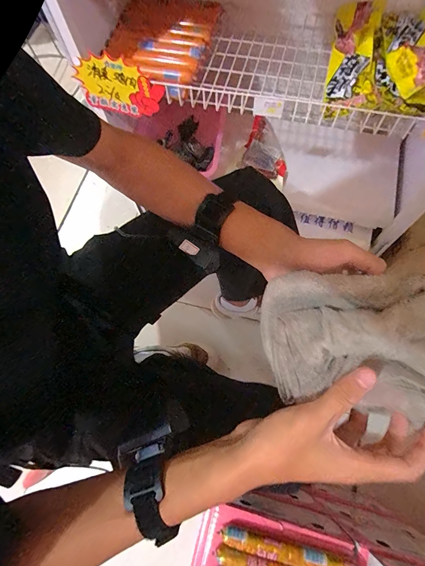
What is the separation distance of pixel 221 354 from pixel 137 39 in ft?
2.458

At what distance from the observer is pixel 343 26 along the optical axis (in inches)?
20.74

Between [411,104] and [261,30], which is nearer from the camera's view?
[411,104]

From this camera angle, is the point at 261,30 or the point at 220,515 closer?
the point at 220,515

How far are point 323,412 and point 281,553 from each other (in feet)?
1.039

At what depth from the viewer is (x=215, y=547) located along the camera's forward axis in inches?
16.28

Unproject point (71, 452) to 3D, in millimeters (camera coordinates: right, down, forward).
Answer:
(-192, 230, 406)

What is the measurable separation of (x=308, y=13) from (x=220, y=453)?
783 mm

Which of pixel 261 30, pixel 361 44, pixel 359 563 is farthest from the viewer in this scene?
pixel 261 30

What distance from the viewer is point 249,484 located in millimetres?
236

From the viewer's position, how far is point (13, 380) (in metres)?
0.409

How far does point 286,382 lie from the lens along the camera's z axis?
286 millimetres

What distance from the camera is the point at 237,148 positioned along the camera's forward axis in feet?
2.483

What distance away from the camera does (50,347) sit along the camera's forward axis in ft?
1.482

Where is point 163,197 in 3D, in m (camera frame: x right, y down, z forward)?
(-0.061, -0.106, 0.369)

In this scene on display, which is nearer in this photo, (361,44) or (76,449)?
(76,449)

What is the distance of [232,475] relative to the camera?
9.35 inches

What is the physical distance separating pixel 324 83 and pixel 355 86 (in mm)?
53

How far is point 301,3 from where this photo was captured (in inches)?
23.15

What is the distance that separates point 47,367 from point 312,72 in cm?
66.2

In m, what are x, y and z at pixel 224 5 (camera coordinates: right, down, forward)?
(0.025, -0.566, 0.608)

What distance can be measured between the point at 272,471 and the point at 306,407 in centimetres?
5.5

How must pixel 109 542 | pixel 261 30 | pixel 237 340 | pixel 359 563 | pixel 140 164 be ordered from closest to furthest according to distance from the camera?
pixel 109 542
pixel 140 164
pixel 359 563
pixel 261 30
pixel 237 340
